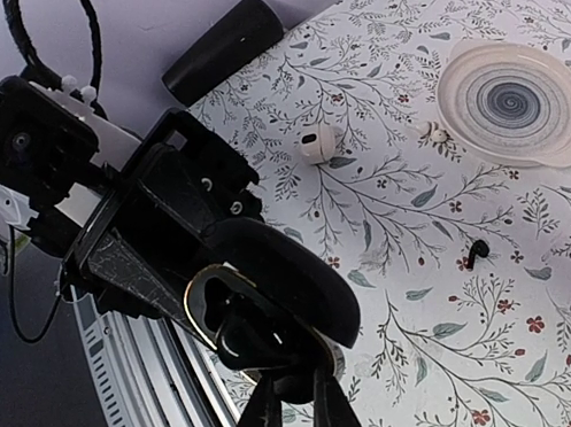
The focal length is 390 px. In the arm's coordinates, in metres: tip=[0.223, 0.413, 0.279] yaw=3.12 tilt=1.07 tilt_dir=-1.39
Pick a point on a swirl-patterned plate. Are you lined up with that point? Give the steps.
Swirl-patterned plate: at (510, 101)
Going straight down, the gripper lands at: (296, 390)
Offset right in the image ≈ 0.182 m
Offset up in the image ≈ 0.300 m
Image right, in the arm's axes = (cos(yaw), sin(yaw)) = (cos(3.12), sin(3.12)) = (-1.000, 0.022)
Image up, in the arm's axes = (-sin(yaw), cos(yaw)) = (-0.022, -1.000)
Move = offset right × image right + offset up × image up = 0.182 × (-1.000, 0.022) + 0.300 × (-0.022, -1.000) = (-0.189, -0.296) m
Goal = tip + move = (0.223, 0.413) + (-0.189, -0.296) = (0.034, 0.117) m
Length of the move = √((-0.189)² + (-0.296)²) = 0.351 m
Lined up (within 0.02 m)? 0.351 ≥ 0.02, so no
